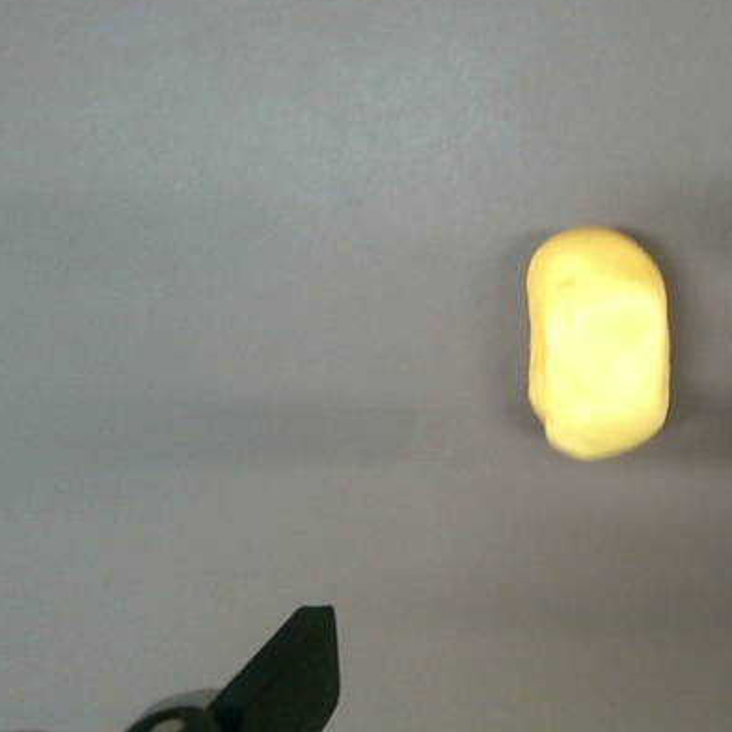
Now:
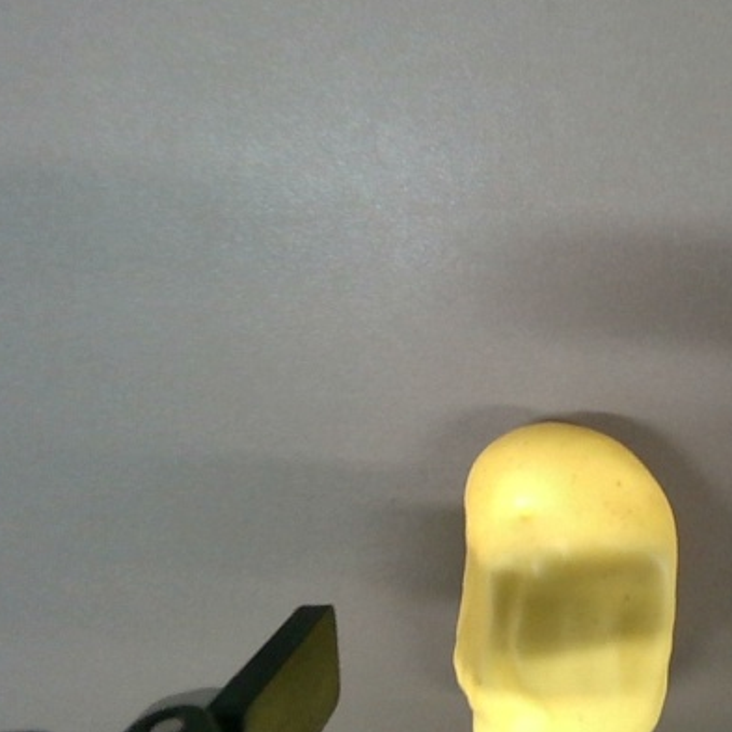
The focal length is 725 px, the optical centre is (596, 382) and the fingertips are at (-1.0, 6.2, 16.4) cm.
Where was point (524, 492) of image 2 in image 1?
[566, 264]
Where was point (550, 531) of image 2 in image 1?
[590, 290]
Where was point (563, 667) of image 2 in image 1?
[600, 378]
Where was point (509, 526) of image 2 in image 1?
[558, 287]
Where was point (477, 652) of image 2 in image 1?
[543, 372]
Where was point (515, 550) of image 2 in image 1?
[563, 303]
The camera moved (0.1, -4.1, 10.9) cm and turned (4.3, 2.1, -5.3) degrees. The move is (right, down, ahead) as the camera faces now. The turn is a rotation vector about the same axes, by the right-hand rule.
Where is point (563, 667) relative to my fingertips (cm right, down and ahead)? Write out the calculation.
Same point in image 1: (600, 378)
Lens distortion: small
Corrected for the turn = (600, 378) rotated by (-4.3, -2.1, 5.3) degrees = (571, 432)
Disparity in y = 432 − 667 = -235 px
Pixels from centre = 432 − 382 = 50 px
Depth = (focal length × move down − pixels from centre × move ahead) / disparity = (725 × (-4.1) − 50 × 10.9) / (-235) = (-2972.5 − 545) / (-235) = -3517.5 / (-235) = 15.0 cm
Right of the camera = (x − centre x) × depth / focal length = (563 − 596) × 15.0 / 725 = -0.7 cm
Down from the camera = (y − centre y) × depth / focal length = (667 − 382) × 15.0 / 725 = 5.9 cm
Offset = (right, down, depth) − fingertips = (-0.7, 5.9, 15.0) − (-1.0, 6.2, 16.4) = (0.3, -0.3, -1.4) cm
Between the fingers? yes
